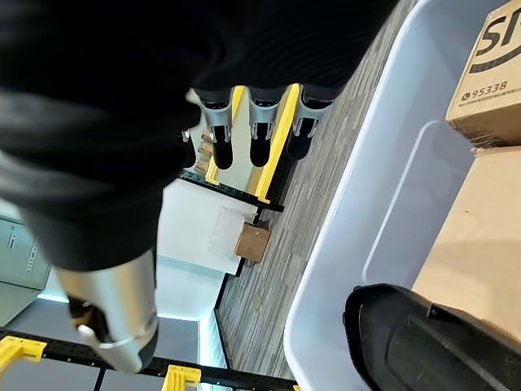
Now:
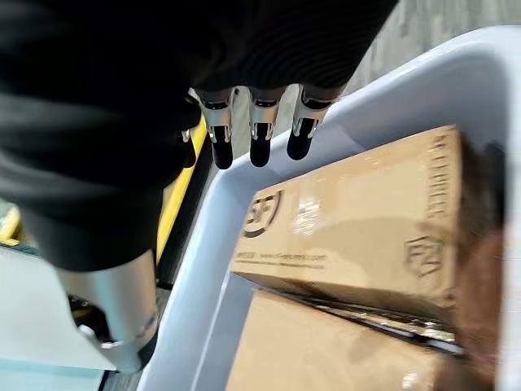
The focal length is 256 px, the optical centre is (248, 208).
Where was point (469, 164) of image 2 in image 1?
out of view
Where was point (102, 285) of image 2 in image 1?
on the gripper
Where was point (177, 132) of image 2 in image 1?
on the gripper
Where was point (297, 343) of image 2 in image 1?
out of view
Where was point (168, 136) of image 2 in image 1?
on the gripper
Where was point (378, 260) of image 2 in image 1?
out of view
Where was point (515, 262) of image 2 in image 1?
out of view
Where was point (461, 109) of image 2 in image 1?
out of view
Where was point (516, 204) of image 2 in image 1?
out of view
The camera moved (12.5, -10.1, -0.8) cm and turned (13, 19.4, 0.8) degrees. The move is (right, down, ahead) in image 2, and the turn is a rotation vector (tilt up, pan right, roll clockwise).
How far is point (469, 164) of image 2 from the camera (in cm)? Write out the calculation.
In image 1: out of view, so can't triangulate
Depth ≈ 21.0 cm
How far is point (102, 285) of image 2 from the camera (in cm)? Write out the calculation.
In image 1: it moves with the camera, so can't triangulate
Depth ≈ 6.6 cm
